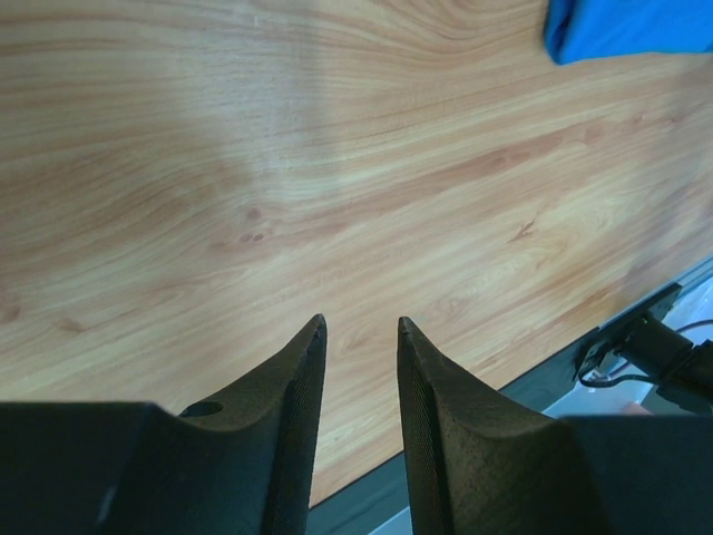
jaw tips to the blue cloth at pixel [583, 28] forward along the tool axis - 13.5 centimetres
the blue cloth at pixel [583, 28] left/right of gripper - right
